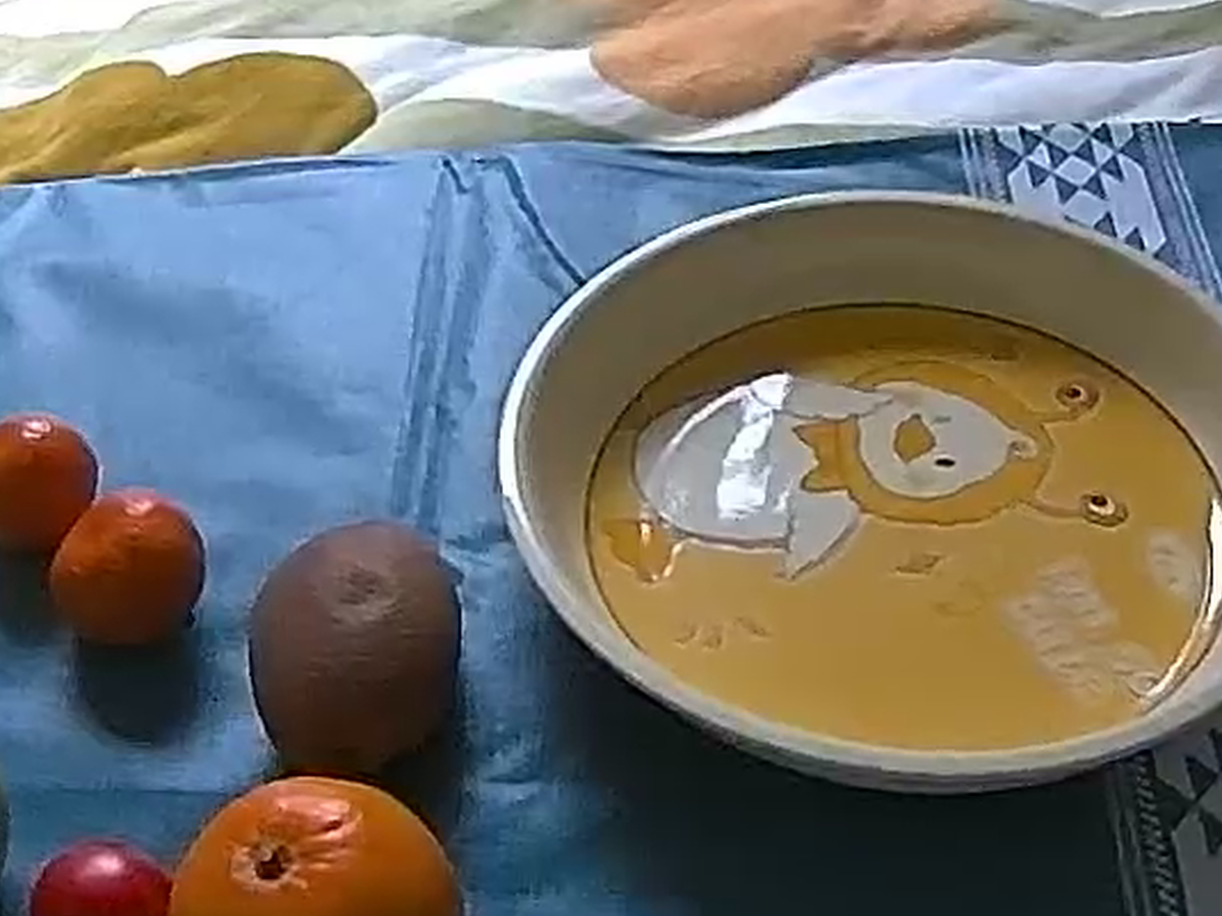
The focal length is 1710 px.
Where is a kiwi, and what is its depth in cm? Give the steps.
Location: (352, 640)
Endpoints: (250, 649), (457, 649)
Span in the image = 457 - 250 = 207 px
True span ≈ 4.7 cm
Distance from the camera = focal length * true span / span in the image = 1710 * 4.7 / 207 = 38.8 cm
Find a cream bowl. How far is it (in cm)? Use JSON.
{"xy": [823, 250], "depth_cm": 47.8}
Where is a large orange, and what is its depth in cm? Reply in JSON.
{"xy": [314, 898], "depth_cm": 30.9}
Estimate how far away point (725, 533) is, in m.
0.426
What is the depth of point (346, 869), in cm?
31.4
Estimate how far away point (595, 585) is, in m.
0.413
